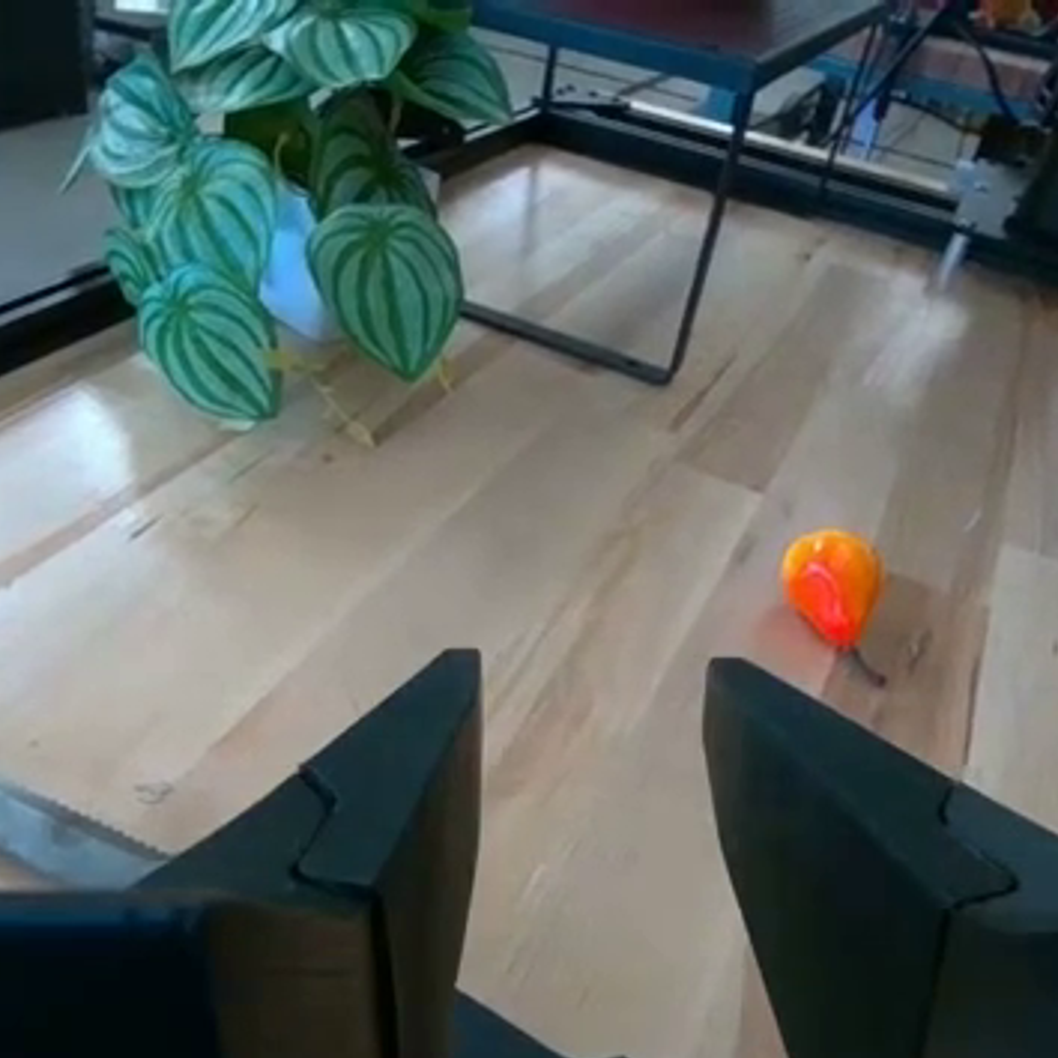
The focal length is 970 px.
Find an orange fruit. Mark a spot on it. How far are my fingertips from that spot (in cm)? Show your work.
Where the fingertips would meet: pixel (598, 715), depth ≈ 11.0 cm
Orange fruit: pixel (832, 584), depth ≈ 30.4 cm
Ahead = object depth - fingertip depth = 30.4 - 11.0 = 19.4 cm
Right of the fingertips ≈ 9.2 cm
Down from the fingertips ≈ -0.7 cm
Straight-line distance = sqrt(ahead^2 + right^2 + down^2) = sqrt(19.4^2 + 9.2^2 + (-0.7)^2) = 21.5 cm
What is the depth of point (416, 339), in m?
0.334
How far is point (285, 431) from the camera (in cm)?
36.6
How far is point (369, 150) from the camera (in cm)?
36.8
